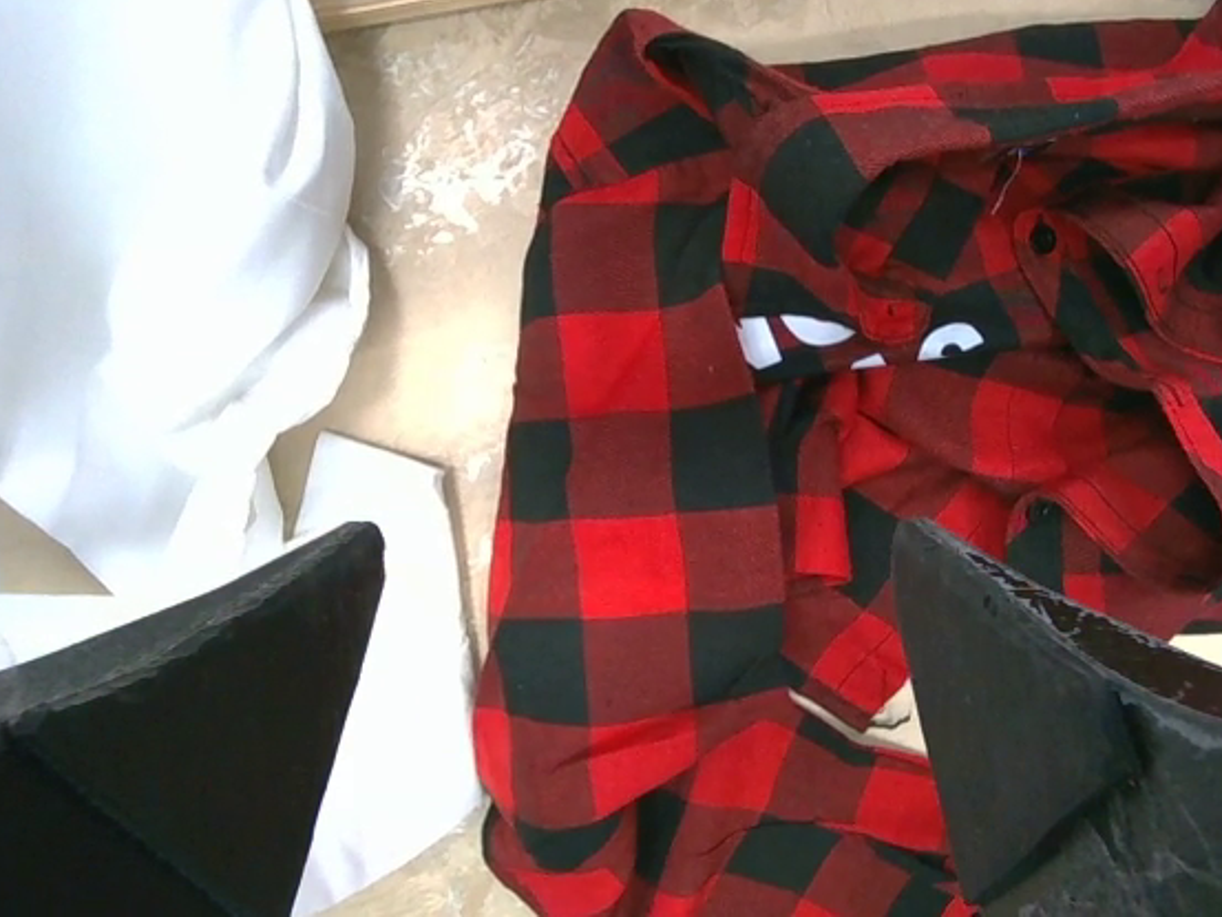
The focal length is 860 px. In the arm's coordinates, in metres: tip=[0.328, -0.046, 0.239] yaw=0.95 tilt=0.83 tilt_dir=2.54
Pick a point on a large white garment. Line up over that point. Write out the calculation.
Large white garment: pixel (169, 266)
Spot straight below the gripper: (662, 463)
Error right in the image ≈ -0.181 m
Error up in the image ≈ 0.071 m
Image right, in the arm's axes = (cos(yaw), sin(yaw)) = (cos(0.95), sin(0.95)) = (0.582, 0.813)
Image up, in the arm's axes = (-sin(yaw), cos(yaw)) = (-0.813, 0.582)
Move = error right · image right + error up · image up = -0.181 · (0.582, 0.813) + 0.071 · (-0.813, 0.582) = (-0.163, -0.106) m
New position = tip + move = (0.328, -0.046) + (-0.163, -0.106) = (0.165, -0.152) m
Distance to move = √((-0.163)² + (-0.106)²) = 0.194 m
Lined up before moving (within 0.02 m)? 0.194 ≥ 0.02, so no
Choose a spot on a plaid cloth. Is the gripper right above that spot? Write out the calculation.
Plaid cloth: pixel (1028, 288)
Spot straight below the gripper: (662, 463)
Error right in the image ≈ 0.142 m
Error up in the image ≈ 0.067 m
Image right, in the arm's axes = (cos(yaw), sin(yaw)) = (cos(0.95), sin(0.95)) = (0.582, 0.813)
Image up, in the arm's axes = (-sin(yaw), cos(yaw)) = (-0.813, 0.582)
Move = error right · image right + error up · image up = 0.142 · (0.582, 0.813) + 0.067 · (-0.813, 0.582) = (0.028, 0.154) m
New position = tip + move = (0.328, -0.046) + (0.028, 0.154) = (0.356, 0.108) m
Distance to move = √(0.028² + 0.154²) = 0.157 m
Lined up (within 0.02 m)? 0.157 ≥ 0.02, so no
